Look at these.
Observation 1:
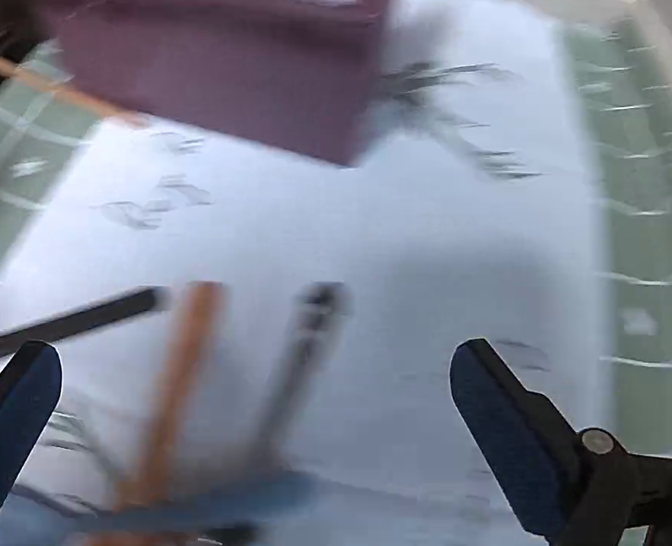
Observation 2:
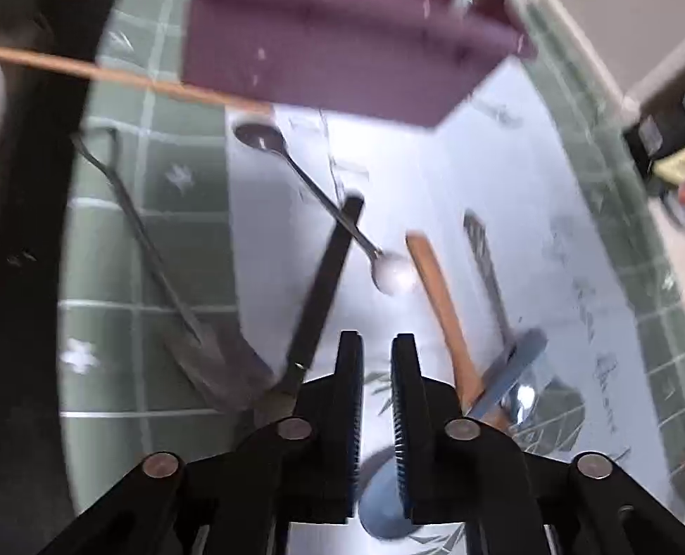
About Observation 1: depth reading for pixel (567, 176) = 26 centimeters.
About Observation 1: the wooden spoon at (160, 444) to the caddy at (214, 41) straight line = 17 centimeters.
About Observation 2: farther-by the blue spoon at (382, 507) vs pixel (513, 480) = 12 centimeters.
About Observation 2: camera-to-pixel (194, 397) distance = 18 centimeters.
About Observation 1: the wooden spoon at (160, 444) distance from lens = 16 centimeters.
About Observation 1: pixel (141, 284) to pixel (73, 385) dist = 6 centimeters.
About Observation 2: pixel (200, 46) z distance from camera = 20 centimeters.
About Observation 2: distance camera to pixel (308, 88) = 24 centimeters.
